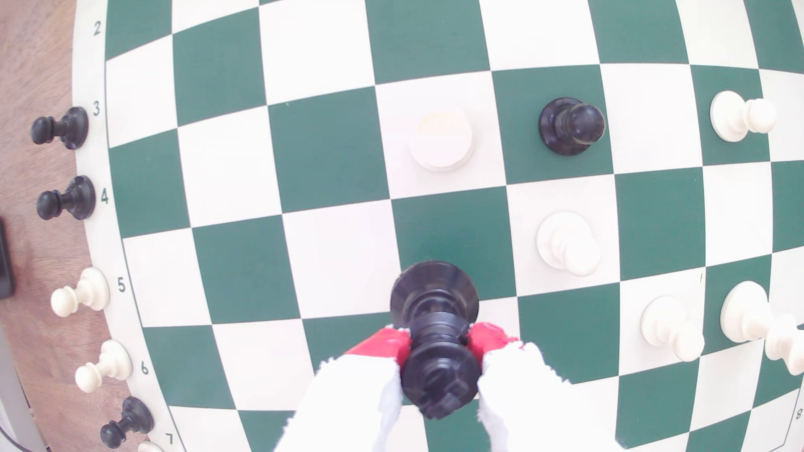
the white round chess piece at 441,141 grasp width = 1.6 cm.
